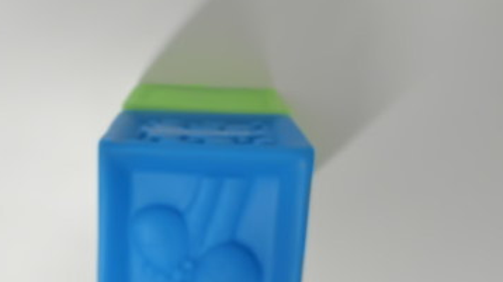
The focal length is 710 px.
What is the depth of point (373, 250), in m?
0.292
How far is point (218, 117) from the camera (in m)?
0.221
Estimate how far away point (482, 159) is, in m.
0.279
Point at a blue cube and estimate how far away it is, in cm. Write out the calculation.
Pixel: (204, 191)
Endpoints: (100, 223), (305, 230)
Size in pixels = sqrt((305 - 100)^2 + (230 - 223)^2) = 205 px
Actual size: about 5.2 cm
Depth = focal length * actual size / size in pixels = 710 * 5.2 / 205 = 18.0 cm
